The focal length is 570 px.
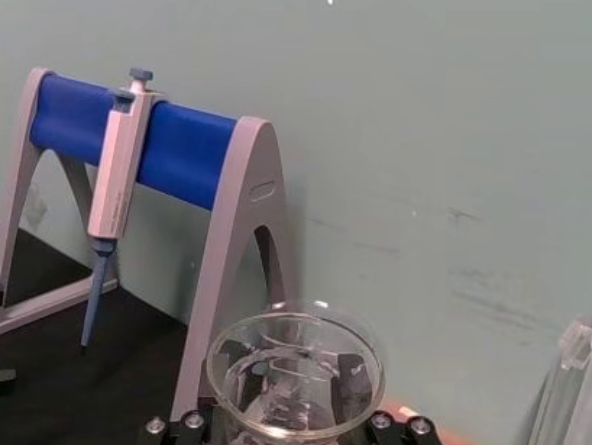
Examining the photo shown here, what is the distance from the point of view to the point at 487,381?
0.439 metres

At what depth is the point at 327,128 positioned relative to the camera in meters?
0.467

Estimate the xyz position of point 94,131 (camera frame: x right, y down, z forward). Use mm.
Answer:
(-178, -81, 490)

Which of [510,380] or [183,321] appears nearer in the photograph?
[510,380]

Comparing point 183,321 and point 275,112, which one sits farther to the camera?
point 183,321

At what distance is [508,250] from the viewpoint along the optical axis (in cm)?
40.3

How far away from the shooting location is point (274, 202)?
432mm

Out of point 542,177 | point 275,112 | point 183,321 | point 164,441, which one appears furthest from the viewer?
point 183,321

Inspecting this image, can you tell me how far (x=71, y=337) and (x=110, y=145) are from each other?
0.850 ft

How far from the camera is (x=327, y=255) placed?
500mm

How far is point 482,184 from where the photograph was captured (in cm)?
40.2

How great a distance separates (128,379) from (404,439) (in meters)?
0.451

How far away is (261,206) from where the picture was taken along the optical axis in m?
0.419

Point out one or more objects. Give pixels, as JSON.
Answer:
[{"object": "erlenmeyer flask", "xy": [293, 371]}]

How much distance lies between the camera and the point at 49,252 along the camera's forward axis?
77.2cm

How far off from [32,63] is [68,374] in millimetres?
418

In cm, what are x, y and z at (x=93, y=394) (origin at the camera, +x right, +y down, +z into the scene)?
(-18.6, 15.8, 51.7)

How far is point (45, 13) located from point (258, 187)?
449 millimetres
